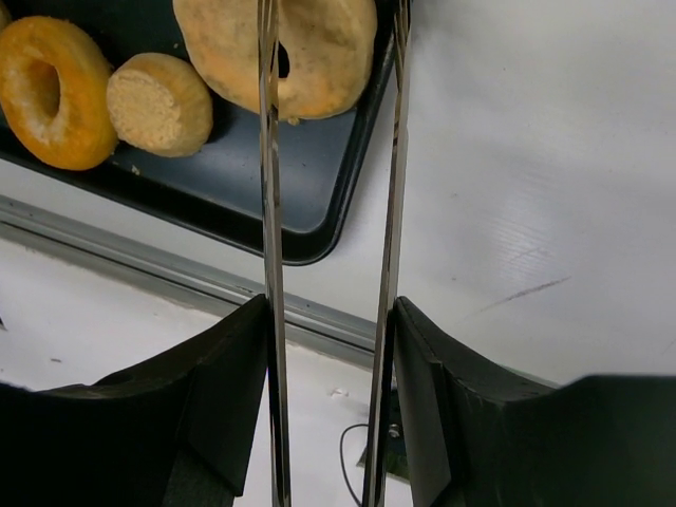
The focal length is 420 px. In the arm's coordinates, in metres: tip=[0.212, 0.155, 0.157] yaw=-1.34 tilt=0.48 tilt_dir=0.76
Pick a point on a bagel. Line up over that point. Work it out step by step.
Bagel: at (55, 71)
Going straight down, the gripper lands at: (395, 187)
Error right in the picture ≈ -0.225 m
Error up in the picture ≈ 0.070 m
Picture right, in the arm's axes = (cos(yaw), sin(yaw)) = (cos(-1.34), sin(-1.34)) = (0.229, -0.973)
Picture up, in the arm's axes = (-sin(yaw), cos(yaw)) = (0.973, 0.229)
Move = error right * picture right + error up * picture up = -0.225 * (0.229, -0.973) + 0.070 * (0.973, 0.229) = (0.017, 0.235) m
Goal = tip + move = (0.212, 0.155) + (0.017, 0.235) = (0.229, 0.390) m
Distance to move = sqrt(0.017^2 + 0.235^2) = 0.236 m
Already lined up (within 0.02 m)? 0.236 >= 0.02, so no
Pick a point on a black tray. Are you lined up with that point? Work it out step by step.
Black tray: at (207, 192)
Going straight down, the gripper lands at: (395, 187)
Error right in the picture ≈ -0.140 m
Error up in the picture ≈ -0.015 m
Picture right, in the arm's axes = (cos(yaw), sin(yaw)) = (cos(-1.34), sin(-1.34)) = (0.229, -0.973)
Picture up, in the arm's axes = (-sin(yaw), cos(yaw)) = (0.973, 0.229)
Move = error right * picture right + error up * picture up = -0.140 * (0.229, -0.973) + (-0.015) * (0.973, 0.229) = (-0.047, 0.133) m
Goal = tip + move = (0.212, 0.155) + (-0.047, 0.133) = (0.165, 0.288) m
Distance to move = sqrt((-0.047)^2 + 0.133^2) = 0.141 m
Lined up (within 0.02 m)? 0.141 >= 0.02, so no
